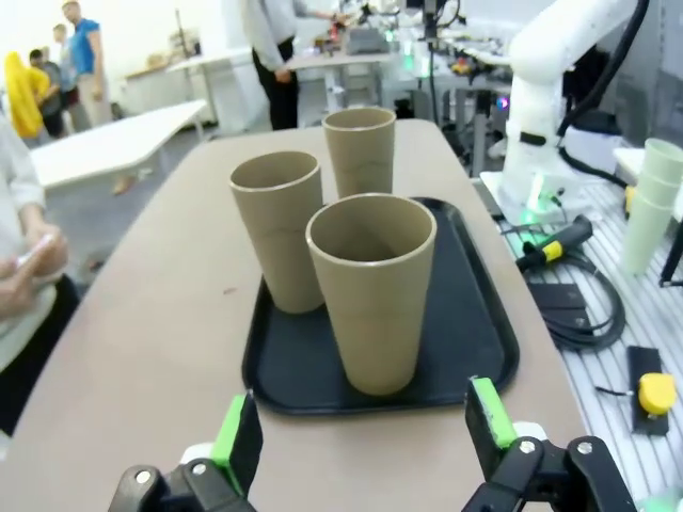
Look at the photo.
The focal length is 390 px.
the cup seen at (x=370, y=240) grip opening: 7 centimeters
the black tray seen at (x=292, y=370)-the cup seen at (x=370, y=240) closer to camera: the cup
